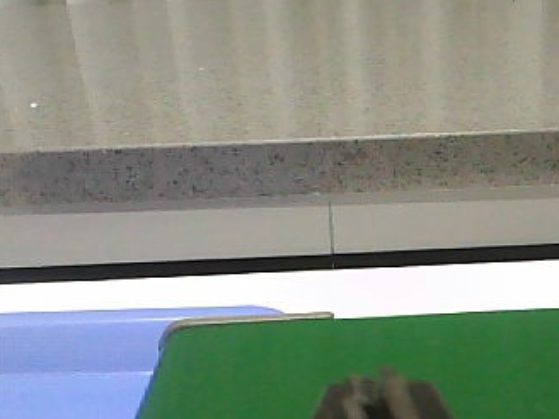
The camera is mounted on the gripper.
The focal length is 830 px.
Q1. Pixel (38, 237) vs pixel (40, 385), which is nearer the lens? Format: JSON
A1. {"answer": "pixel (40, 385)"}

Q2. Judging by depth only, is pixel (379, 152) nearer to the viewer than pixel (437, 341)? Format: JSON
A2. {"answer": false}

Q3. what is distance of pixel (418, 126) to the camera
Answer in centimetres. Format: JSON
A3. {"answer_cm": 54.3}

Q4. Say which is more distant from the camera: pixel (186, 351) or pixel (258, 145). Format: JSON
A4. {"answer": "pixel (258, 145)"}

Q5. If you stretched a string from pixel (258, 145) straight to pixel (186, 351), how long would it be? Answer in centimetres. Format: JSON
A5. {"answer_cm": 20.4}

